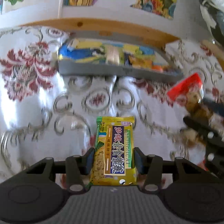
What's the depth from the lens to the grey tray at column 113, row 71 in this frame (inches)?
11.9 inches.
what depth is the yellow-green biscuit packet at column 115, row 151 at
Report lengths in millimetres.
About 141 millimetres.
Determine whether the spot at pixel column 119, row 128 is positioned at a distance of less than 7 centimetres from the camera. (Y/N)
N
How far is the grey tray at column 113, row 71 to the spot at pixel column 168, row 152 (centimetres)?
About 22.1 centimetres, straight-line.
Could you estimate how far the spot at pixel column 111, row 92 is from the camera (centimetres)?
Maybe 27.1 centimetres.
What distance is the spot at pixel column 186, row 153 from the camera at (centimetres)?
It's 22.5 centimetres away.
